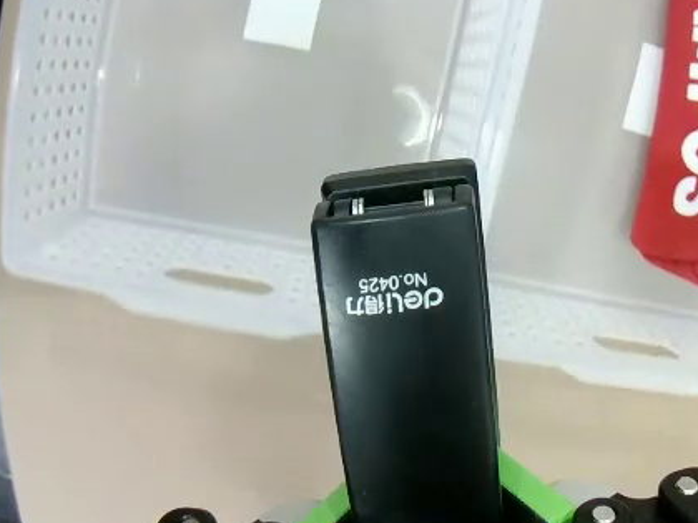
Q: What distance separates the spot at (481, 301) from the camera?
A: 9.9 centimeters, roughly.
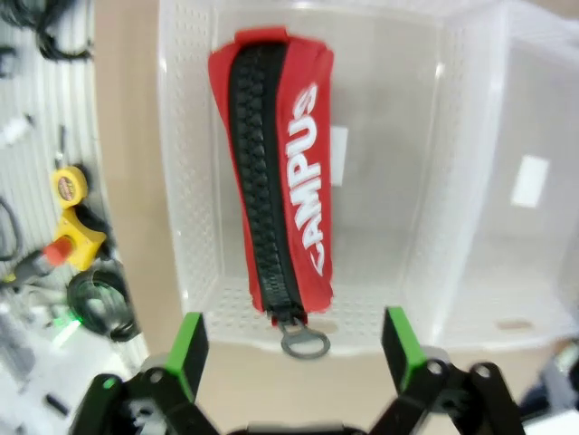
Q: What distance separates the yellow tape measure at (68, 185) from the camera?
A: 40.9 centimeters, roughly.
